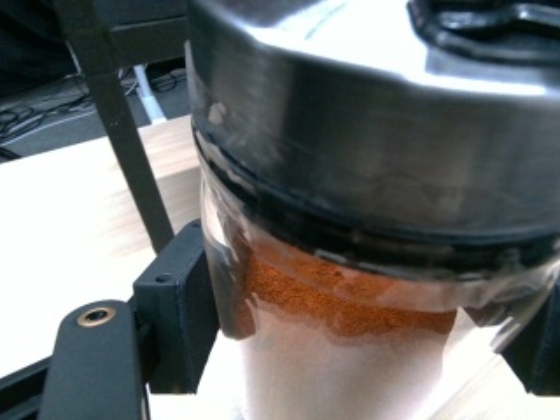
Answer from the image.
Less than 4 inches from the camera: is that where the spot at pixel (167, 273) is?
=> yep
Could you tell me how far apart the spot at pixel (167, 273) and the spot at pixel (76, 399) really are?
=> 1.1 inches
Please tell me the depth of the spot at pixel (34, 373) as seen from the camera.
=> 2.6 inches
